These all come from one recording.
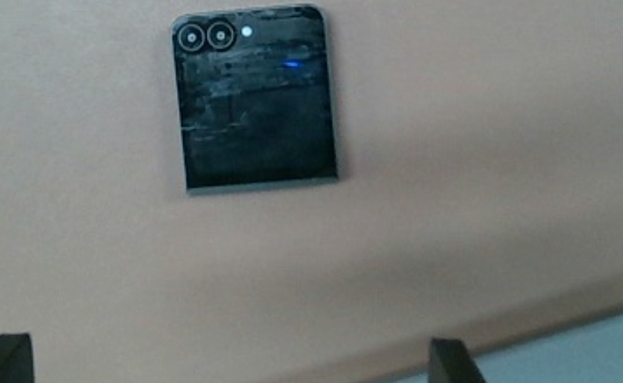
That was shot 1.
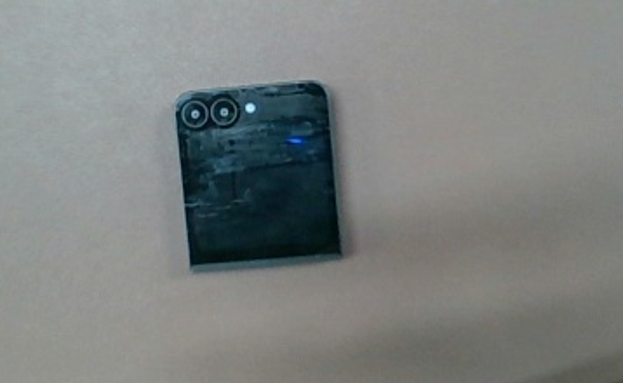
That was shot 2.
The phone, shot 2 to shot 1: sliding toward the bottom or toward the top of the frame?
toward the top

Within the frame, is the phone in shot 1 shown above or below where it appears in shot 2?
above

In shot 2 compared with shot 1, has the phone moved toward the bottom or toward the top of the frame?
toward the bottom

